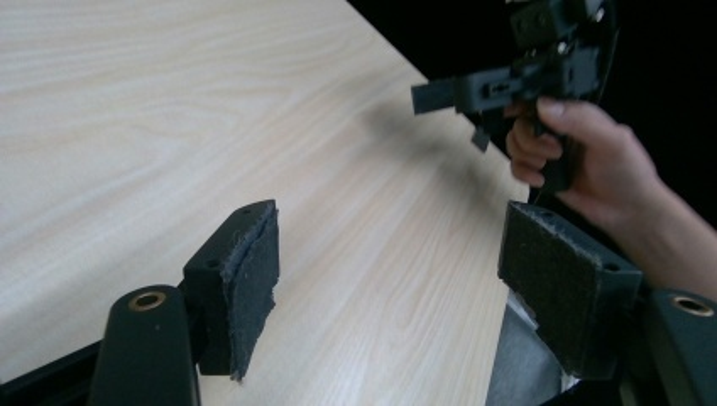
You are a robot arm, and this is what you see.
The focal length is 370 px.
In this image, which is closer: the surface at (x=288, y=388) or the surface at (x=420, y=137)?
The surface at (x=288, y=388)
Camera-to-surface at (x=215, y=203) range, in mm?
194 millimeters
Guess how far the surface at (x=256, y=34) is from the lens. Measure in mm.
298 millimeters
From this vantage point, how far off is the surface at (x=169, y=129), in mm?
203 millimeters
